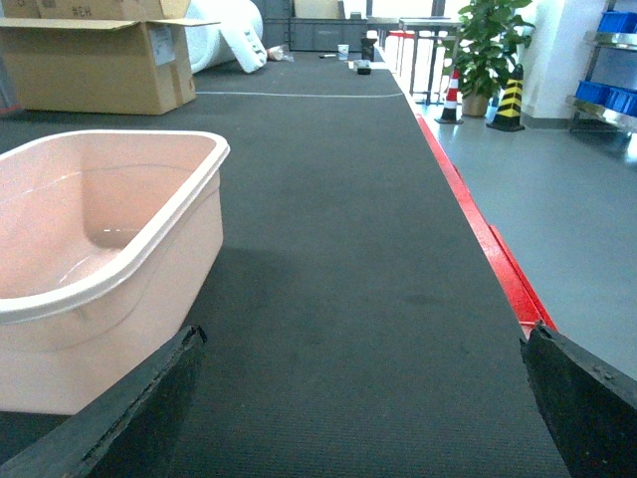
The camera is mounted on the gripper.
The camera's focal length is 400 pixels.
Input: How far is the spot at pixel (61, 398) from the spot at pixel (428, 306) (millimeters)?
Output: 348 mm or so.
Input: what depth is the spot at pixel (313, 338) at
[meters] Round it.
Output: I'd estimate 0.40 m.
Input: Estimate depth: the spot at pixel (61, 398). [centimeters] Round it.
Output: The spot at pixel (61, 398) sits about 29 cm away.
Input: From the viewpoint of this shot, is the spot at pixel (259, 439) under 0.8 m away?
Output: Yes.
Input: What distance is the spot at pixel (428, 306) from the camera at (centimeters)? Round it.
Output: I'd estimate 45 cm.
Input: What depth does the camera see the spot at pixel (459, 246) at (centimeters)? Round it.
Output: The spot at pixel (459, 246) sits about 56 cm away.
